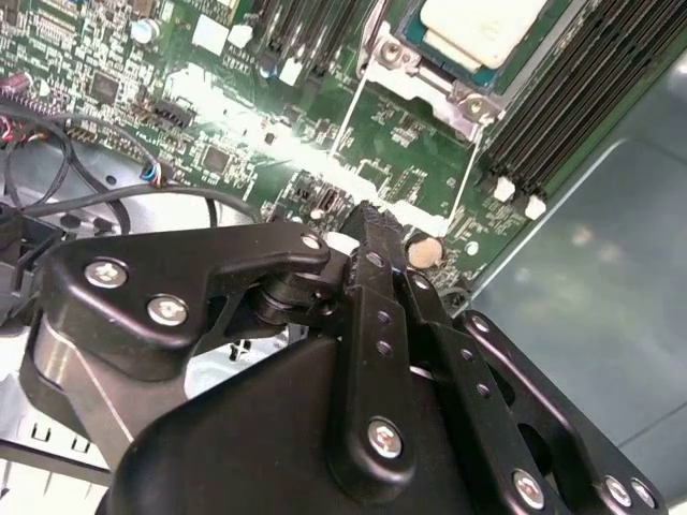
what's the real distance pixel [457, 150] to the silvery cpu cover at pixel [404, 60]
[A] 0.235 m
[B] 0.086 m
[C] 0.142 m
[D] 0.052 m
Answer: D
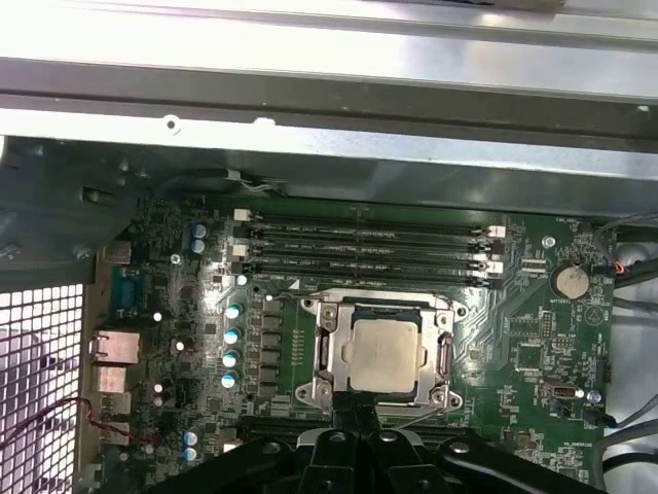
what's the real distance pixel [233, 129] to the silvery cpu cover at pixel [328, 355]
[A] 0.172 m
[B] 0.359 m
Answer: A
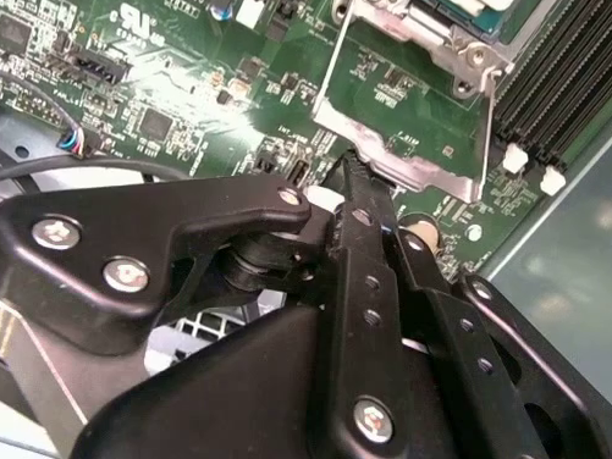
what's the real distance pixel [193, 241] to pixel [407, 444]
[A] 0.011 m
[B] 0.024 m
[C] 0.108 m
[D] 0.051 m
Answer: D
